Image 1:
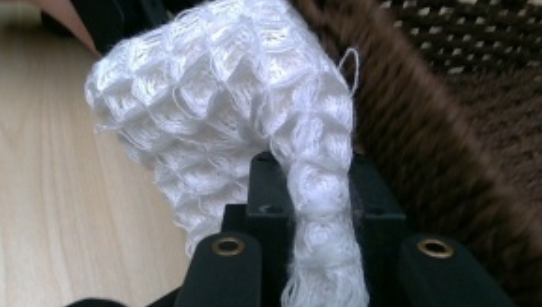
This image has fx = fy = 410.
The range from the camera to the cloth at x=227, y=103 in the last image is 97 mm.
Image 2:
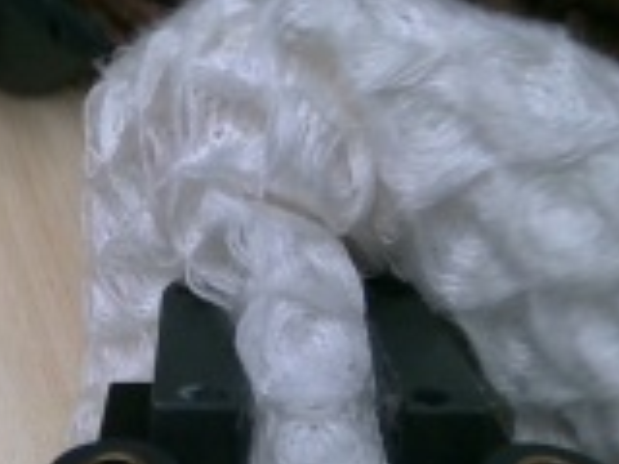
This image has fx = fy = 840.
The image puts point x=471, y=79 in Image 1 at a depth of 273 mm.
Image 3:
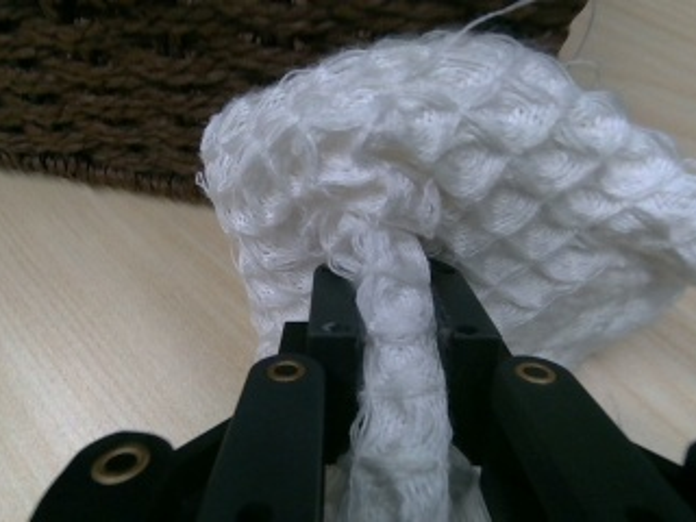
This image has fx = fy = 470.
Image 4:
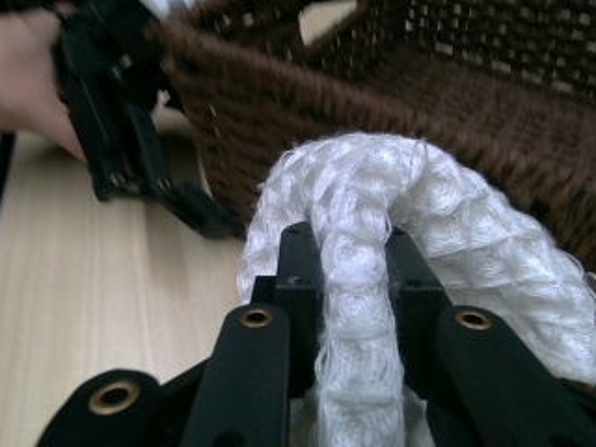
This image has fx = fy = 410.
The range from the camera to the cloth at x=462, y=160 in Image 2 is 88 mm.
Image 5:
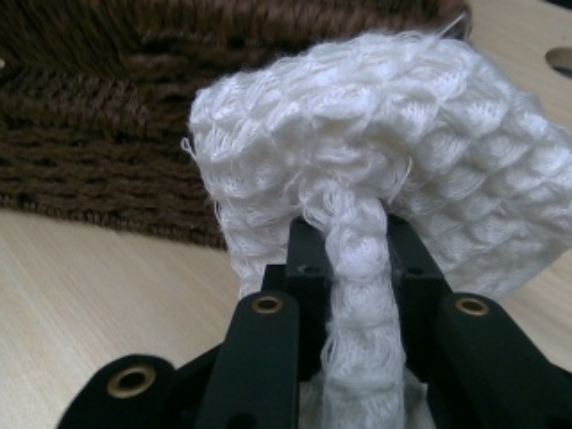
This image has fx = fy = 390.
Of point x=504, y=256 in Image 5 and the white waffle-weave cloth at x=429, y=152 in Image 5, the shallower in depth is the white waffle-weave cloth at x=429, y=152 in Image 5.
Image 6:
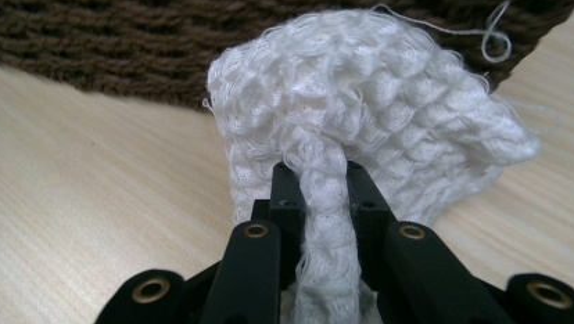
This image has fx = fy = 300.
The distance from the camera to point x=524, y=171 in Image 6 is 151 mm.
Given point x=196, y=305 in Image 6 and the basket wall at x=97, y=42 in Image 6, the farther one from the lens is the basket wall at x=97, y=42 in Image 6.
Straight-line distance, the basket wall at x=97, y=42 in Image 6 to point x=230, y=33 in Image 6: 64 mm.
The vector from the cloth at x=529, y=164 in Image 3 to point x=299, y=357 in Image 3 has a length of 52 mm.
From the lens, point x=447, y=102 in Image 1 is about 80 mm away.
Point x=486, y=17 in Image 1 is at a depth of 236 mm.
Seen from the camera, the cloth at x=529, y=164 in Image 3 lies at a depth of 83 mm.
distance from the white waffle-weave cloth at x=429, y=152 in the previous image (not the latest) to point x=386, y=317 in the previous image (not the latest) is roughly 37 mm
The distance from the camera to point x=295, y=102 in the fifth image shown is 82 mm.
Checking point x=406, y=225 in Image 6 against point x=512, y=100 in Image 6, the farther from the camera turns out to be point x=512, y=100 in Image 6.
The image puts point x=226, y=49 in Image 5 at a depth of 103 mm.
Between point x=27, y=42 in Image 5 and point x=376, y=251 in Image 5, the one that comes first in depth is point x=376, y=251 in Image 5.
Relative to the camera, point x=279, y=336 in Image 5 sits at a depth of 62 mm.
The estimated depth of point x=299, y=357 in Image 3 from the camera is 72 mm.
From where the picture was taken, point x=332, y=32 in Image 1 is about 92 mm away.
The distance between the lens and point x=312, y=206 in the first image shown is 79 mm.
